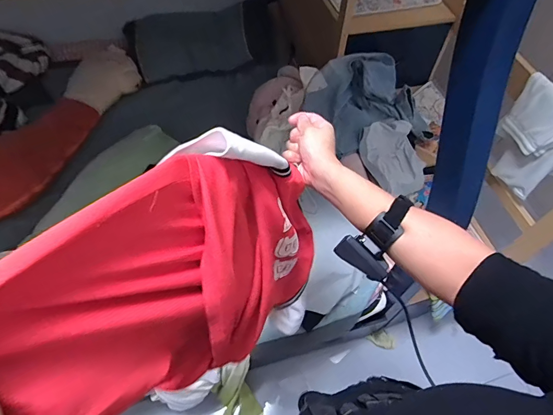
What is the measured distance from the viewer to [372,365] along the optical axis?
1.315 m

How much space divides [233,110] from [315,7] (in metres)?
0.583

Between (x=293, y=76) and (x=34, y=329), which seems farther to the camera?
(x=293, y=76)

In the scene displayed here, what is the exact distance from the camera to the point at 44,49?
5.151 feet

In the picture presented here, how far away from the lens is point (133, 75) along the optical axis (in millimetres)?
1512

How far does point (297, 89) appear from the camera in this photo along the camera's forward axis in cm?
122.1

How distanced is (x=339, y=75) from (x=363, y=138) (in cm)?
23.9

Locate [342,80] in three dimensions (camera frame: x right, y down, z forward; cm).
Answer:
(22.1, -41.8, 119.4)

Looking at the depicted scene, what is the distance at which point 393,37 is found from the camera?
122.6 cm

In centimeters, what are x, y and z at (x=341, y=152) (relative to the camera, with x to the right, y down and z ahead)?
(21.2, -17.6, 116.3)

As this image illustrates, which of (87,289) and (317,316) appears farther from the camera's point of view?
(317,316)

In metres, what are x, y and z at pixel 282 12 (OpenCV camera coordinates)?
(0.029, -0.854, 1.610)

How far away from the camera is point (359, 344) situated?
134.6 centimetres

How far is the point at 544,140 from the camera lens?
0.927 meters

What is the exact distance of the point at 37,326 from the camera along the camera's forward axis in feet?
0.873

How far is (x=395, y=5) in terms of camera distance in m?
1.214

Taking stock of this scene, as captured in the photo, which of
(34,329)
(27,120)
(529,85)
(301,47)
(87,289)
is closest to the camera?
(34,329)

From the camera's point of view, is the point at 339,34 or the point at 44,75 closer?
the point at 339,34

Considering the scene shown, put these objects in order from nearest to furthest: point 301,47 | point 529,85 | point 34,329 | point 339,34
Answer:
point 34,329 → point 529,85 → point 339,34 → point 301,47

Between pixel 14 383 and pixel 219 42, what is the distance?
1543 mm

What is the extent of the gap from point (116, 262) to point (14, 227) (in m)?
1.206

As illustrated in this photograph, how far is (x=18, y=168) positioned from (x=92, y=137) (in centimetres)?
27.4

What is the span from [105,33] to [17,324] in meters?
1.760
